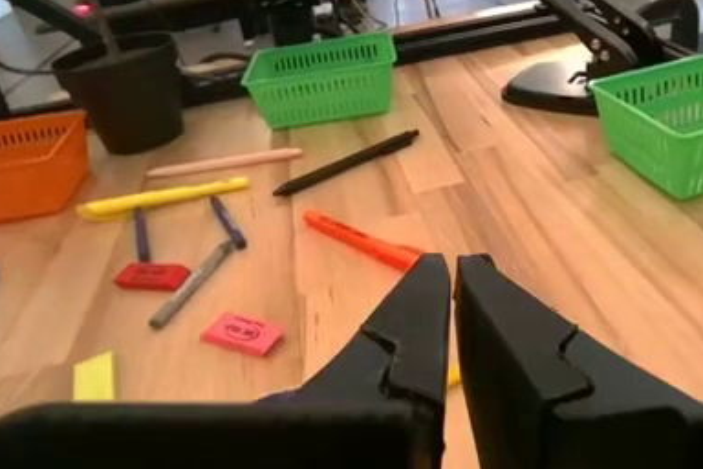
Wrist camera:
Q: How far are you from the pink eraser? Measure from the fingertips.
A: Around 0.259 m.
